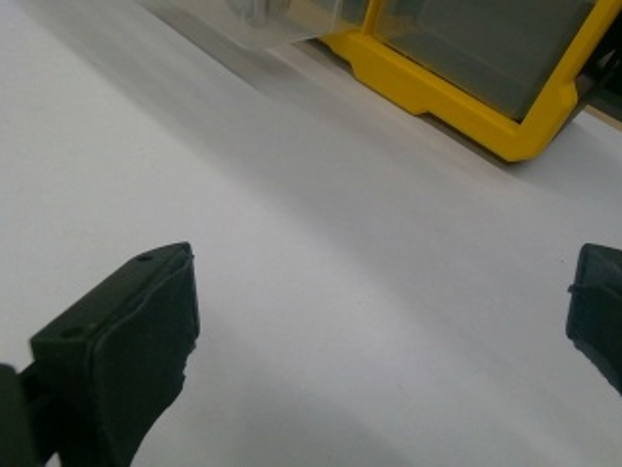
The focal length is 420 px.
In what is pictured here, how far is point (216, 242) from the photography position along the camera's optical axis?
0.161 metres

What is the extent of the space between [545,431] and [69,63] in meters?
0.264

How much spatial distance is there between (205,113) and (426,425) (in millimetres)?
171

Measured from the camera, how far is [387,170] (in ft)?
0.723

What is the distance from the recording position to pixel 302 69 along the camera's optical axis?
274 mm

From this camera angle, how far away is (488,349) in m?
0.157

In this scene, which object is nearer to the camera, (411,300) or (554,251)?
(411,300)

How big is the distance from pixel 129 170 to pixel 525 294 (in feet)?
0.581

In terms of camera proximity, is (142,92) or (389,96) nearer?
(142,92)

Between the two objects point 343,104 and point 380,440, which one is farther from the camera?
point 343,104

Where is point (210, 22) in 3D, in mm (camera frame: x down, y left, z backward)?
(-117, 55, -238)

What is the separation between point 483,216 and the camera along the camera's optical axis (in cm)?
21.3

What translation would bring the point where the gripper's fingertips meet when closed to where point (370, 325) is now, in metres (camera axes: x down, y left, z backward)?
(0.027, -0.004, -0.041)

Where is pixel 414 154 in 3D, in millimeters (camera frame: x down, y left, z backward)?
(-45, -60, -237)

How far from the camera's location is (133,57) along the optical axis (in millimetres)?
236

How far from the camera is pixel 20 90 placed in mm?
196

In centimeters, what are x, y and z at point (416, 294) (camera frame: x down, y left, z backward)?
(2.5, -4.3, -16.7)

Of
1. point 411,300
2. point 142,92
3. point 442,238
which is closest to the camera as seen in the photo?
point 411,300

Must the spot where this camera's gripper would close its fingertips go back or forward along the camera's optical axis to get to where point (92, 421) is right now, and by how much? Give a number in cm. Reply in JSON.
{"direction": "back", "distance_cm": 4.9}

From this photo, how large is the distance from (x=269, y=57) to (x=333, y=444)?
0.764ft

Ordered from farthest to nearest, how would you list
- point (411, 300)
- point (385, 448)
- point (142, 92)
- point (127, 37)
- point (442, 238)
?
1. point (127, 37)
2. point (142, 92)
3. point (442, 238)
4. point (411, 300)
5. point (385, 448)

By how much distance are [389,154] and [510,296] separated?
0.323 ft

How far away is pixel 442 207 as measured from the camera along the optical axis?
21.0 centimetres

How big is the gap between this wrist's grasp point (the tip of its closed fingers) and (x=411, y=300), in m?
0.061

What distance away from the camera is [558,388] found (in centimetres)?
15.2

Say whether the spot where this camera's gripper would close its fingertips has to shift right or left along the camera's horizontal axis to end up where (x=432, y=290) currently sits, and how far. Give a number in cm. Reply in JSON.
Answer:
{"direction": "right", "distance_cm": 3.2}

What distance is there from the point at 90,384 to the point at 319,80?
24.2cm
